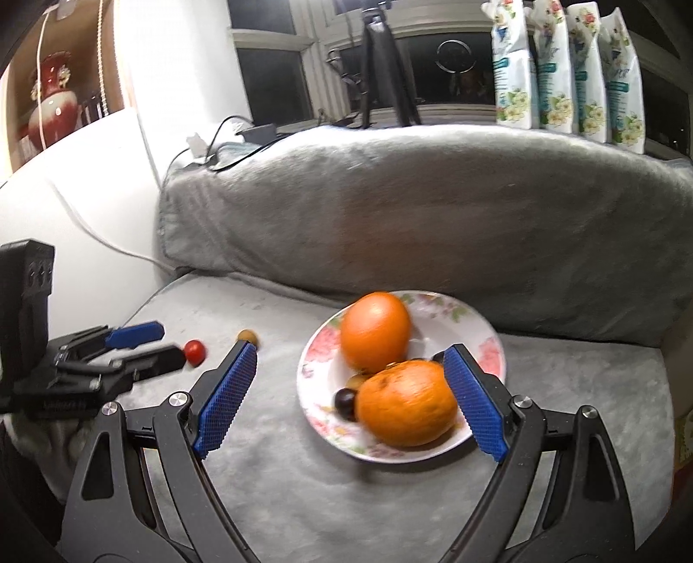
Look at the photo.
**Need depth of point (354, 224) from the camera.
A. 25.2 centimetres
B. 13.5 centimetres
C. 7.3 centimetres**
A

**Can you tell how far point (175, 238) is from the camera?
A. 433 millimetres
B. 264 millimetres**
A

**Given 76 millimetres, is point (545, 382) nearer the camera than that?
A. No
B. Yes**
A

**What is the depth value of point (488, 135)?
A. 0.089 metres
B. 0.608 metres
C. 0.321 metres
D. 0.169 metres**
D

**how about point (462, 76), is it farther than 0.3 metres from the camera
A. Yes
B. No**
A

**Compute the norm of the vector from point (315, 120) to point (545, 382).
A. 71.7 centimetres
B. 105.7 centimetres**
B

